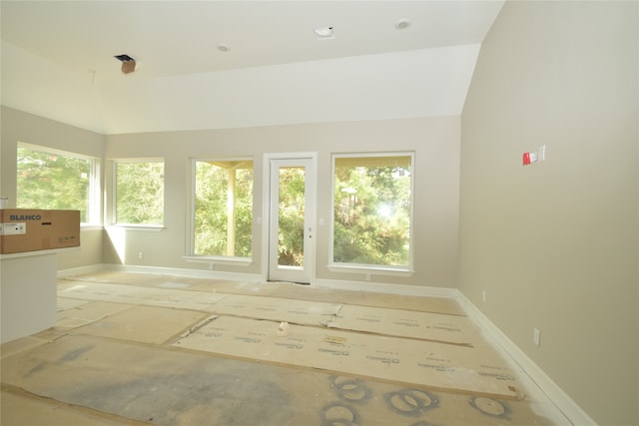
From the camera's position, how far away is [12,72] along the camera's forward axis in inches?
138

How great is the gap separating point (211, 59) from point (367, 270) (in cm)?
385

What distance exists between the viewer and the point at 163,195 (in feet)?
16.7

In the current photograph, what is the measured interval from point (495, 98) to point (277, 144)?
3150mm

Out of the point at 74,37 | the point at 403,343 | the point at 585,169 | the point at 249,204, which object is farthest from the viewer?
the point at 249,204

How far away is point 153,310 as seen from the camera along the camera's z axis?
10.5 ft

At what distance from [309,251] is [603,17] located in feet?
13.0

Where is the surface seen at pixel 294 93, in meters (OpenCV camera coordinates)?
(-0.39, -1.84, 4.05)

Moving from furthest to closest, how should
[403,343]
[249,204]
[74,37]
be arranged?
[249,204]
[74,37]
[403,343]

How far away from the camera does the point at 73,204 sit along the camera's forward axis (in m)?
4.88

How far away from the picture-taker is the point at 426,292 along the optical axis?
4.04 meters

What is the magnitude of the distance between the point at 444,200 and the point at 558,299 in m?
2.37

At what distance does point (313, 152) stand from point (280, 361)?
10.5 ft

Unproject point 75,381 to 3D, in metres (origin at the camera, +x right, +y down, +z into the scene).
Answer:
(-1.73, 1.19, 1.87)

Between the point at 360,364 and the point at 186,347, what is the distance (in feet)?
5.08

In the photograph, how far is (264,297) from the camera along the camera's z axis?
3.80 meters

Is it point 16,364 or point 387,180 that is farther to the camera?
point 387,180

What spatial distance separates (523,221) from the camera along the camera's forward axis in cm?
218

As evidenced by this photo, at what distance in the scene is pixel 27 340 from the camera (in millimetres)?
2404

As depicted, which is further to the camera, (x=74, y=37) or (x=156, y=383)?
(x=74, y=37)

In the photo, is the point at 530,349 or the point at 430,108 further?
the point at 430,108

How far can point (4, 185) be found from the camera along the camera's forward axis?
3771 mm

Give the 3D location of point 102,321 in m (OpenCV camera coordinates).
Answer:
(-2.36, 1.18, 2.87)
